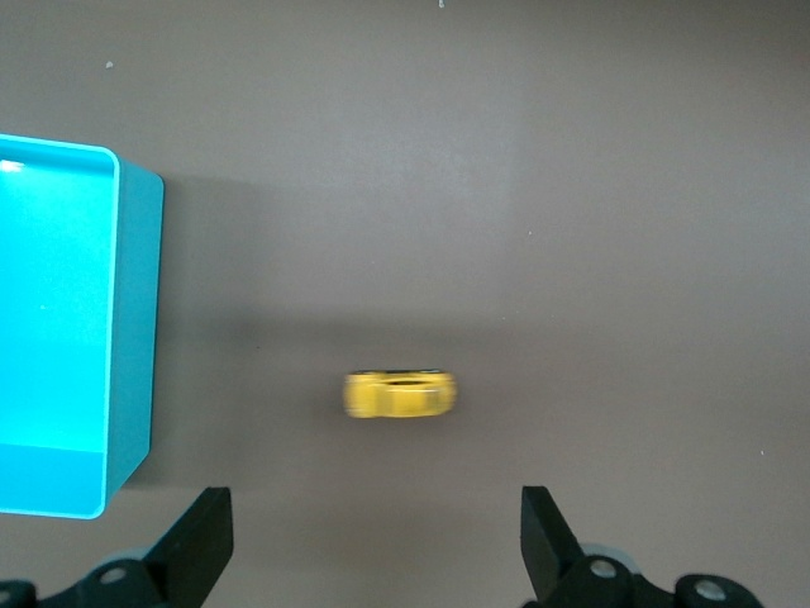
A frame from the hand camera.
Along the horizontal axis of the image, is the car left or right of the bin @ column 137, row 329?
Right.
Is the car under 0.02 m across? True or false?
False.
